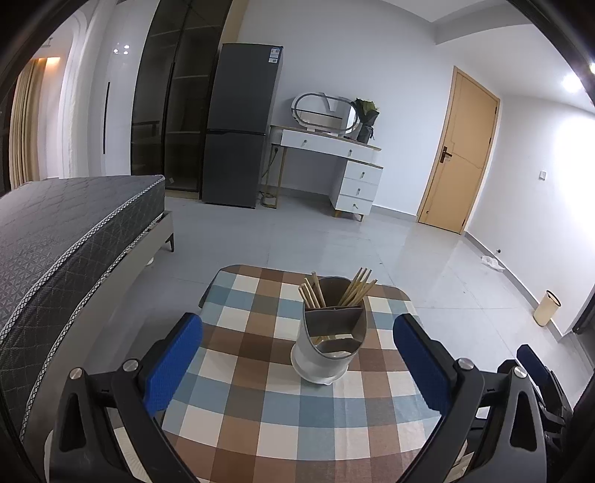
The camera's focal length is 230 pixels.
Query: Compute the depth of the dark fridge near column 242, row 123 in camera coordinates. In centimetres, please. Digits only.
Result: 149.0
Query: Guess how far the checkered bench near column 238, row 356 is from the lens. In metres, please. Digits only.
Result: 0.400
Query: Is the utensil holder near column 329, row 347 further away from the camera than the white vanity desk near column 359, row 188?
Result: no
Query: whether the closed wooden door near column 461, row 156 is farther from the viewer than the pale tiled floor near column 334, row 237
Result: yes
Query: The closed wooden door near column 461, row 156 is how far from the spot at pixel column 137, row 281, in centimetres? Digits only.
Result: 334.7
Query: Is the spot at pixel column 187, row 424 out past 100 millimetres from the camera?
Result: yes
